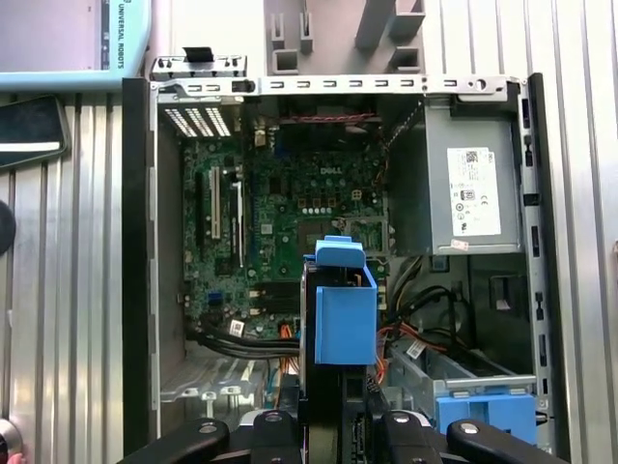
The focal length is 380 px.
Query: how much further is the point at [1, 248] than the point at [139, 331] from the cam
[inches]
Result: 6.4 inches
Query: From the camera's point of view, which is nearer: the point at [541, 322] or the point at [105, 213]?
Result: the point at [541, 322]
Query: From where this photo was taken, how far away is the point at [535, 398] in inches?
Result: 12.4 inches
Query: At what distance from the camera does the point at [584, 242] appear in inches?
Result: 19.6 inches
